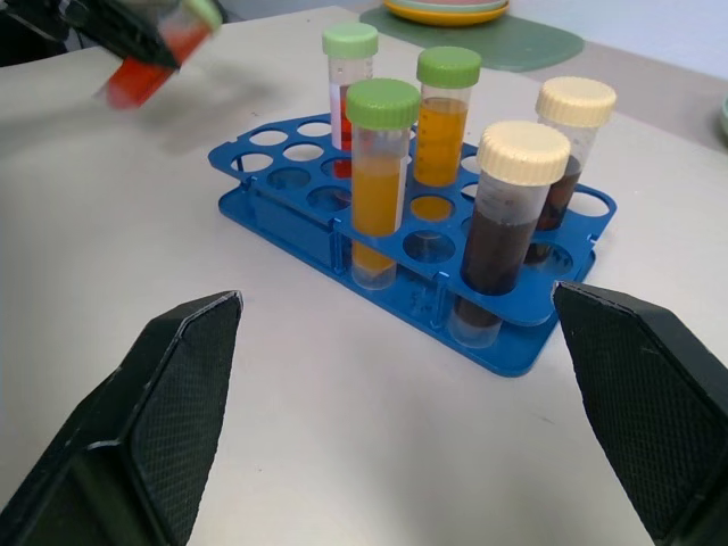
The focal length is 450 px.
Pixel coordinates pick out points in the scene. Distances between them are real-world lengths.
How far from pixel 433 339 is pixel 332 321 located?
5.8cm

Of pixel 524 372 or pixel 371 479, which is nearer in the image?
pixel 371 479

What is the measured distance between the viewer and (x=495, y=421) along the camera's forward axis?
210 millimetres

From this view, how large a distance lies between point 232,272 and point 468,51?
0.190 metres

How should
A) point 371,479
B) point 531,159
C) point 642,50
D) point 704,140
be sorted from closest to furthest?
point 531,159
point 371,479
point 704,140
point 642,50

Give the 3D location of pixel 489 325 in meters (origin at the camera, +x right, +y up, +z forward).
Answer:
(0.067, -0.027, 0.227)

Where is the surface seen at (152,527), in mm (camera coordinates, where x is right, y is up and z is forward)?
(-28, -35, 61)

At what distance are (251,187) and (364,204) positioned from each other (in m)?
0.088

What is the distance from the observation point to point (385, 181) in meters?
0.221

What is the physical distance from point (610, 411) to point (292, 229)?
225 mm

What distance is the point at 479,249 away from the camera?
0.655ft

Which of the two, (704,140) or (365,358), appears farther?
(704,140)

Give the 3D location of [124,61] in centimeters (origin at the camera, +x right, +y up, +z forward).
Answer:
(-17.1, 15.5, 32.5)

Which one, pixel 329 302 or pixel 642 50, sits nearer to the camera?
pixel 329 302

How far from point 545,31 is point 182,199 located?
597 millimetres

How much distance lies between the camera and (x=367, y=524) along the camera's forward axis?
0.177m

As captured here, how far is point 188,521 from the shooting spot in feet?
0.228

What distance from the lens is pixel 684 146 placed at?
403 mm

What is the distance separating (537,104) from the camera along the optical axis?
0.215 m

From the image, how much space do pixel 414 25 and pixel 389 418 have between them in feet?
2.077

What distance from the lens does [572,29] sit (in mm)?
643

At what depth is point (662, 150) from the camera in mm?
398

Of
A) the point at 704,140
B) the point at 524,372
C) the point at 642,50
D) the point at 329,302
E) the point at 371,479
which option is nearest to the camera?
the point at 371,479
